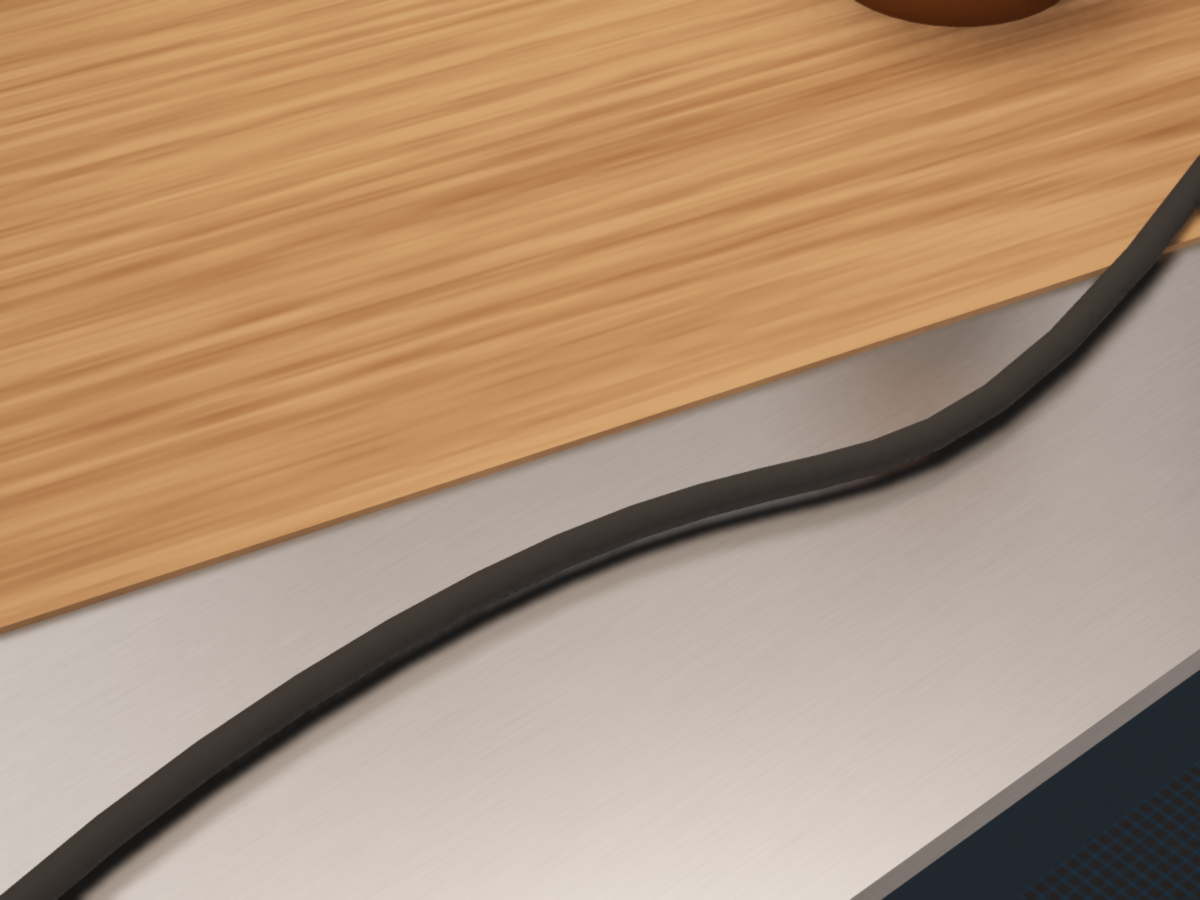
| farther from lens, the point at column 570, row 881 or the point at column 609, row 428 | point at column 609, row 428 |
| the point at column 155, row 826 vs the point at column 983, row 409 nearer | point at column 155, row 826 |
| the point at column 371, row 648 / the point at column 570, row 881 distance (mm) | 55 |
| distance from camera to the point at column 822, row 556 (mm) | 462 |
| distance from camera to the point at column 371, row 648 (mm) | 436 |
